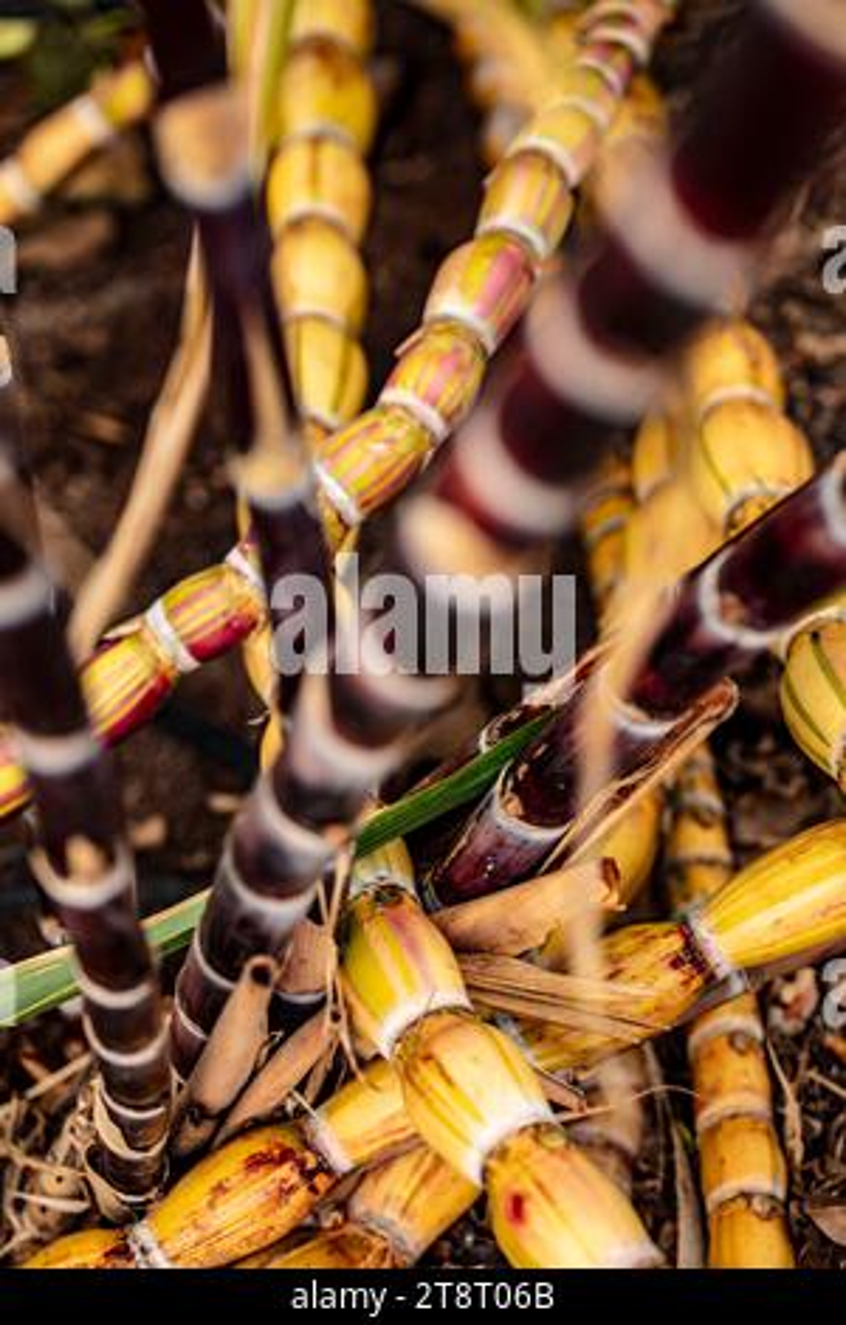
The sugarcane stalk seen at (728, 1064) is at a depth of 1.37 m.
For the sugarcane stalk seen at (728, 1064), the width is 0.03 m.
